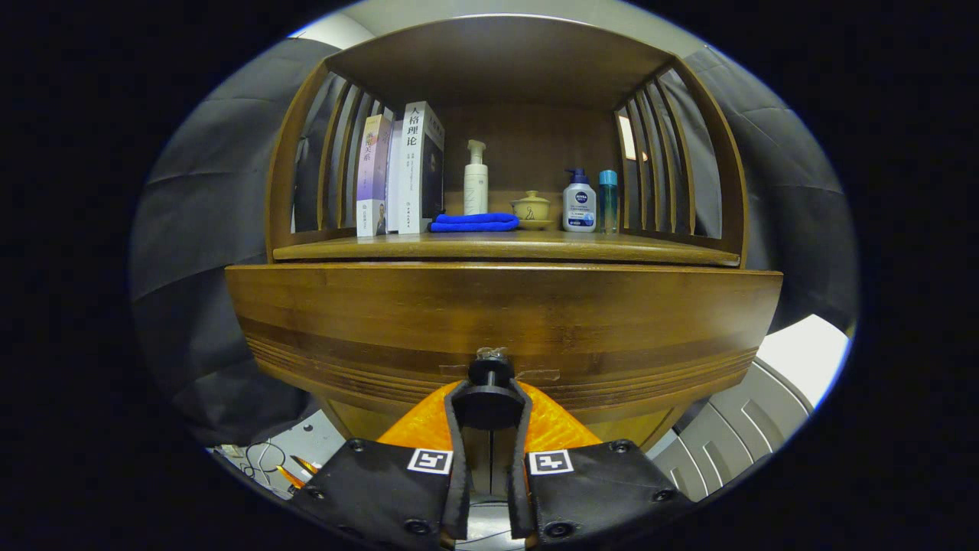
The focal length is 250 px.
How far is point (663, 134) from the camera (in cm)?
26.3
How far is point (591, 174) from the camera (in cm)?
48.5
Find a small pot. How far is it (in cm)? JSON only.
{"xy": [531, 207], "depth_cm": 42.5}
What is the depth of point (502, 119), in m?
0.459
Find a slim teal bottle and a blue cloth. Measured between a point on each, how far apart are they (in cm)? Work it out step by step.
Slim teal bottle: pixel (606, 177), depth ≈ 39.7 cm
Blue cloth: pixel (494, 220), depth ≈ 37.6 cm
Gap across the image ≈ 24.2 cm
Depth gap = 39.7 − 37.6 = 2.1 cm
Distance = √(gap across the image² + depth gap²) = √(24.2² + 2.1²) = 24.3 cm
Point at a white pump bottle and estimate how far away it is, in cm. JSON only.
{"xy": [477, 174], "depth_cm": 40.0}
